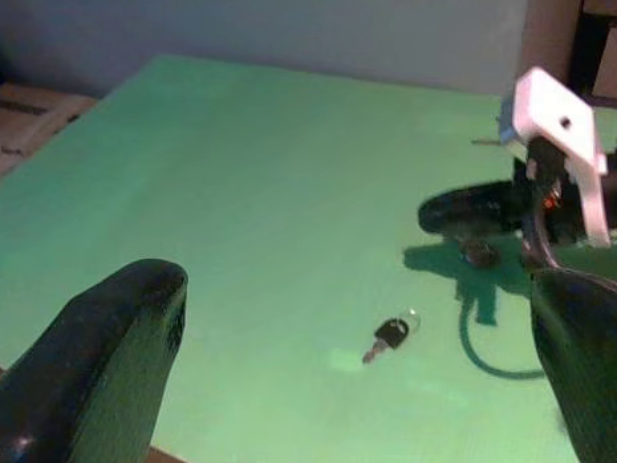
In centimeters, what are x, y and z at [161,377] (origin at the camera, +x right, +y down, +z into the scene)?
(-2.5, 2.5, 9.2)

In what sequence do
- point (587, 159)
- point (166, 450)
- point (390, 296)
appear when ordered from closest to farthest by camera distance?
1. point (587, 159)
2. point (166, 450)
3. point (390, 296)

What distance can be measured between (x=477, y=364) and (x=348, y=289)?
11.1cm

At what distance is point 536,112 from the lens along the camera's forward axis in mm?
271

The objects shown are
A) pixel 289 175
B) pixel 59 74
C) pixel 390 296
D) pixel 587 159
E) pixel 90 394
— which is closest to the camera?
pixel 90 394

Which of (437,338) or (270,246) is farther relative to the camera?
(270,246)

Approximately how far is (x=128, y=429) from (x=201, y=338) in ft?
1.106

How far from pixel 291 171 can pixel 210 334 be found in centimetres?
19.5

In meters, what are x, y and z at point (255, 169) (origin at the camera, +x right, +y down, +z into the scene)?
(-0.053, -0.061, 0.542)

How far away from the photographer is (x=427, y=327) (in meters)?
0.389

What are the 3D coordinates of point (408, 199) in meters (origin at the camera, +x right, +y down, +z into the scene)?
(0.090, -0.028, 0.485)

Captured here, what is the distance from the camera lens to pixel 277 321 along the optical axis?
40.8cm

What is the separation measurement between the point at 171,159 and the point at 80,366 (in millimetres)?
525

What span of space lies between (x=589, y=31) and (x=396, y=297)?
80.3 centimetres

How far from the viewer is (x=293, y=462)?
33.4 centimetres

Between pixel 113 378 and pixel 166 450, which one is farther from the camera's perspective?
pixel 166 450

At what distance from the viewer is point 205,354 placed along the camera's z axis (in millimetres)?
394

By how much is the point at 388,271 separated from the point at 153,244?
210 millimetres

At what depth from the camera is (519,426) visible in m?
0.331

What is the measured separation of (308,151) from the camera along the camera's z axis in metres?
0.552

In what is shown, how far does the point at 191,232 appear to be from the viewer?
488mm

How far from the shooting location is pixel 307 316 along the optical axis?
408 millimetres
